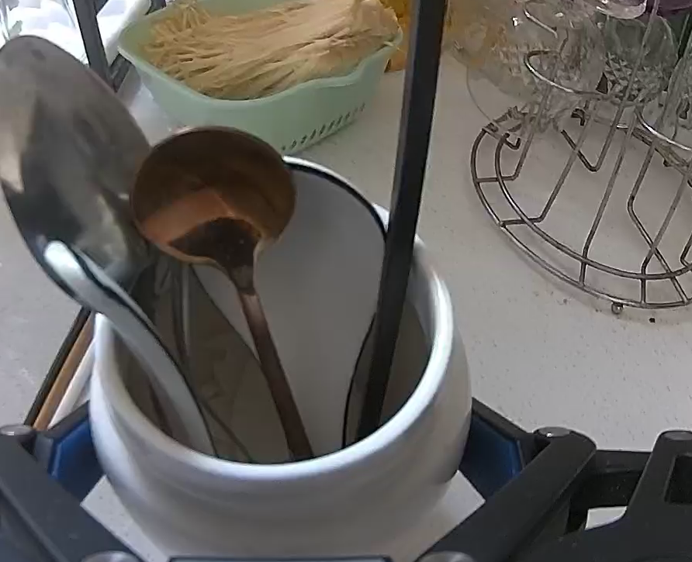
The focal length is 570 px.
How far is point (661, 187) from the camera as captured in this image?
0.321m

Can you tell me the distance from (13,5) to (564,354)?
0.427 meters

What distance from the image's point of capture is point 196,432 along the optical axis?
0.099 m

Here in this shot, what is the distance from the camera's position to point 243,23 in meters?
0.296

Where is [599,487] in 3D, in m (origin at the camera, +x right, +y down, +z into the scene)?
(0.041, 0.033, 0.082)

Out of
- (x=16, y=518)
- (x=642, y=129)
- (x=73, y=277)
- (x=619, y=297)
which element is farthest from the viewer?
(x=642, y=129)

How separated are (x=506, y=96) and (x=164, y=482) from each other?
36.7 cm

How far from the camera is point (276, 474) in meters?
0.084

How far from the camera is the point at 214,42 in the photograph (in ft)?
0.980

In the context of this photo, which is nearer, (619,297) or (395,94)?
(619,297)

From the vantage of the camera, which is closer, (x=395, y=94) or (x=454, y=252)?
(x=454, y=252)

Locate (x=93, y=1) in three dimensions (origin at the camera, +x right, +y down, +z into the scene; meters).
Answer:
(-0.154, -0.176, 0.303)

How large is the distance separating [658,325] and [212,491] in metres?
0.252

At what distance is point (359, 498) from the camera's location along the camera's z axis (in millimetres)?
90

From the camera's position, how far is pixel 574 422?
22.8cm

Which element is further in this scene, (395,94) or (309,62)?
(395,94)

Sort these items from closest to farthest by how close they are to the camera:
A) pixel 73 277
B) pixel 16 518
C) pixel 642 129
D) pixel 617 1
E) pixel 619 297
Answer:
pixel 16 518
pixel 73 277
pixel 617 1
pixel 619 297
pixel 642 129

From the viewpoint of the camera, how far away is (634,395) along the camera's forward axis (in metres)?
0.237

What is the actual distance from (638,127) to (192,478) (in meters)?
0.359

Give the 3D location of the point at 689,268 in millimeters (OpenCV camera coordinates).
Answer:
(189, -5, 275)

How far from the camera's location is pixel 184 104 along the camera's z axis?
275 millimetres

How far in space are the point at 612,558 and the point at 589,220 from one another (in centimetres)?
27.7

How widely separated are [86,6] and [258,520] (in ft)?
1.080
